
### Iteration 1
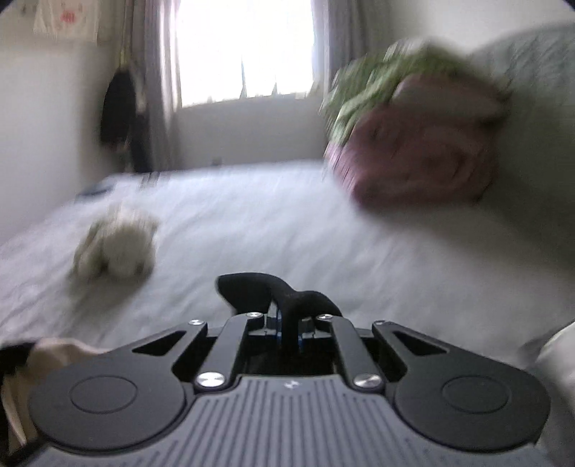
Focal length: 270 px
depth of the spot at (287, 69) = 214 cm
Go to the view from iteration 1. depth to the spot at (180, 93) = 222 cm

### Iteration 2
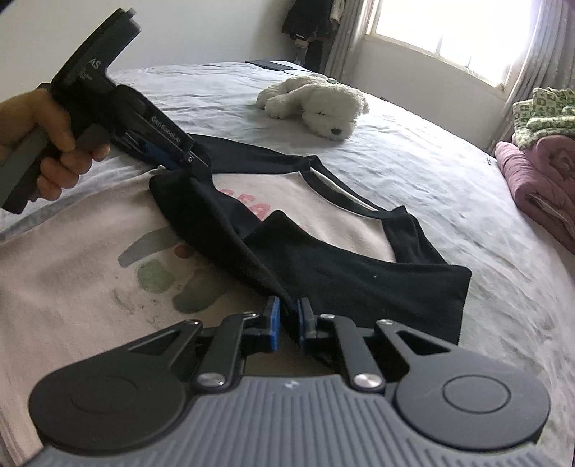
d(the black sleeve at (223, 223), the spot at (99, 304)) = 12 cm
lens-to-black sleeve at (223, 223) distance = 22 cm

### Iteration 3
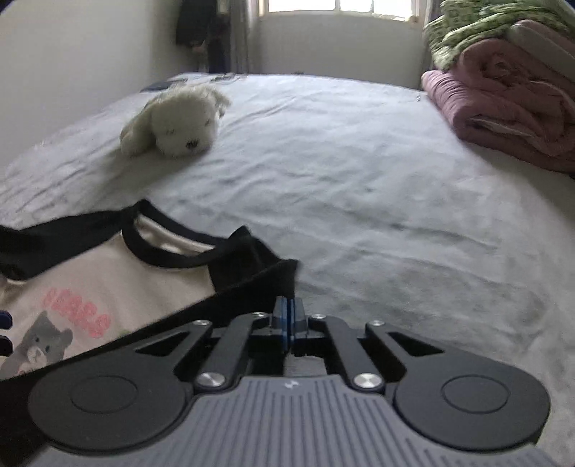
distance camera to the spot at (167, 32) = 163 cm
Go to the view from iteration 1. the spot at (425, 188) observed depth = 74 cm

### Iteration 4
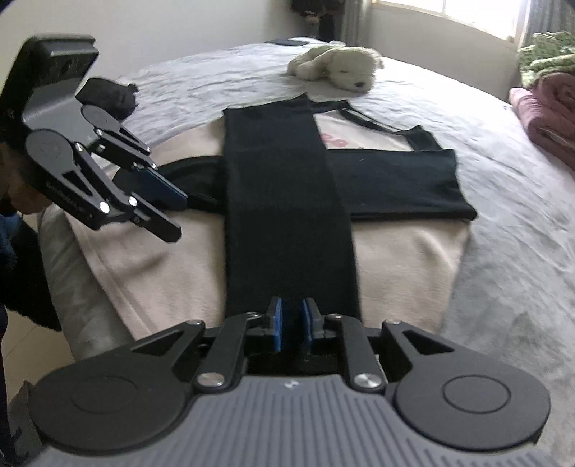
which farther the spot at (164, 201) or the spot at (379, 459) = the spot at (164, 201)
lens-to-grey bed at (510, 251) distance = 22 cm
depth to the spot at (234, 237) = 21 cm
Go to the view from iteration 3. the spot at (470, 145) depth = 50 cm
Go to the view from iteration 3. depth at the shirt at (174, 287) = 21 cm
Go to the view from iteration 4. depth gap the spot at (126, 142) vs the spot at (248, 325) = 11 cm
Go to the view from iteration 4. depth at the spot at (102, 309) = 17 cm
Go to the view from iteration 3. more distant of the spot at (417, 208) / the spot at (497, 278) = the spot at (417, 208)
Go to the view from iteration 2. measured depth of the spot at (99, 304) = 16 cm
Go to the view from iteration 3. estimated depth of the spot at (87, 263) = 23 cm
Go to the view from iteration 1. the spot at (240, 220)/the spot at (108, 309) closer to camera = the spot at (108, 309)
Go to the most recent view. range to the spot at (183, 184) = 27 cm
